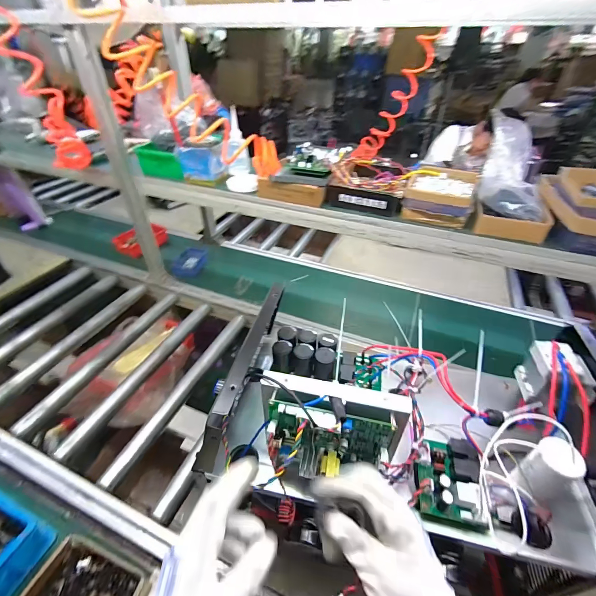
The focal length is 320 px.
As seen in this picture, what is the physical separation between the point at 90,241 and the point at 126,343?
1.016 m

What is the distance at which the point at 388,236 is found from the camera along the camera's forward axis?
2.575ft

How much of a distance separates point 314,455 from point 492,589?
0.413 meters

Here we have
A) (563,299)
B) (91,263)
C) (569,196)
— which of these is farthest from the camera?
(91,263)

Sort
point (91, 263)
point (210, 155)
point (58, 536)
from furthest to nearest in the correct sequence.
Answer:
point (91, 263) > point (210, 155) > point (58, 536)

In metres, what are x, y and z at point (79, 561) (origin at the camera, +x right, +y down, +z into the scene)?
(-0.379, 0.457, 0.547)

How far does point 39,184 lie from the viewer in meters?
1.832

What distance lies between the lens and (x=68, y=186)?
194.8 centimetres

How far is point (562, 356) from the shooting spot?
43.0 centimetres

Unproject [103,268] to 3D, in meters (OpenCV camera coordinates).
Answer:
(-0.855, -0.129, 1.385)

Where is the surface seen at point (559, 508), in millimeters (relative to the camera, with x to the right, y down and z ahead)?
(374, 301, 451)

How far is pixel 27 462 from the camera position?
0.711 meters

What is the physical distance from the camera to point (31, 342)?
107.9 cm

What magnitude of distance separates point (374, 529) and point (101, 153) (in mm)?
1212

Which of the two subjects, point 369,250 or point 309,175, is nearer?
point 309,175

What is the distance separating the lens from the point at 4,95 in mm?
1348

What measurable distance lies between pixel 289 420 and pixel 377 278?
93.3 centimetres

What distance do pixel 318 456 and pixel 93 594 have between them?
1.590 ft

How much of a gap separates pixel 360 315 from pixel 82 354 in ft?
3.415

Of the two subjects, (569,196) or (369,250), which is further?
(369,250)

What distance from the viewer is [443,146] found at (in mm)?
1775

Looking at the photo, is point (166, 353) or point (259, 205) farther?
point (166, 353)

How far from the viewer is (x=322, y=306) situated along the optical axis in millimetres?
1274
